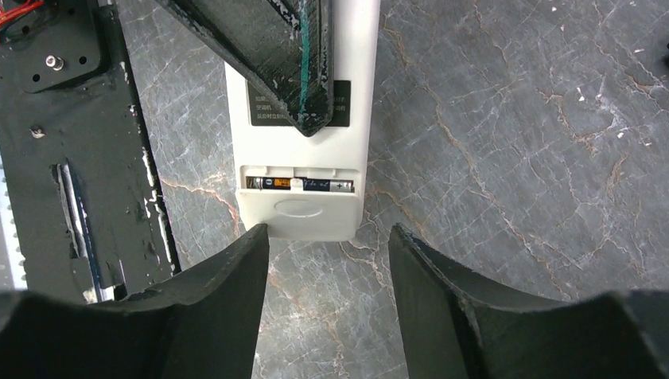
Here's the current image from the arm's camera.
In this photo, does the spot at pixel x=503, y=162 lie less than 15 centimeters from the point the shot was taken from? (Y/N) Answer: N
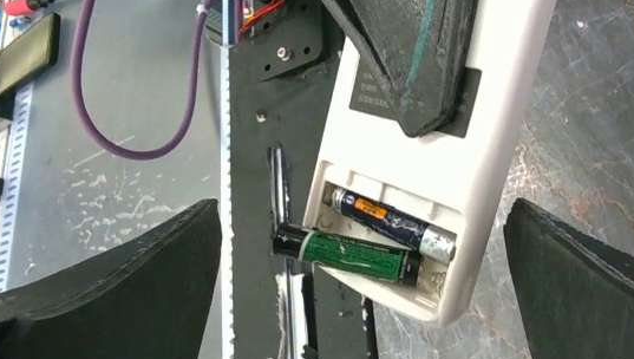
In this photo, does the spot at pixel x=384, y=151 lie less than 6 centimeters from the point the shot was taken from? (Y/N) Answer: N
